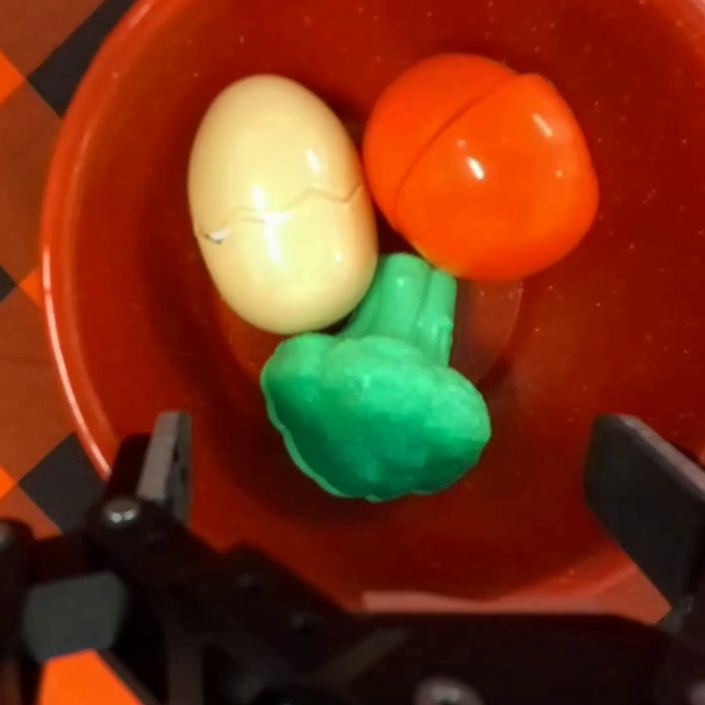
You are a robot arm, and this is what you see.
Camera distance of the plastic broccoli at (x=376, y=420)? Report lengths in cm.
It's about 16.6cm away.

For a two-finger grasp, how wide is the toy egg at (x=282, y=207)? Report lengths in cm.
Roughly 4.2cm.

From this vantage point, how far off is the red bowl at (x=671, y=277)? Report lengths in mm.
Depth: 174mm.

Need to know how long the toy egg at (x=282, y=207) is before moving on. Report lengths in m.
Approximately 0.064m.

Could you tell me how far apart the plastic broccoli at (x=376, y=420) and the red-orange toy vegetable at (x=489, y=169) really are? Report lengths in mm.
I'd say 60mm.

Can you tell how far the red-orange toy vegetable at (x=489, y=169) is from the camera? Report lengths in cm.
15.7cm, roughly.

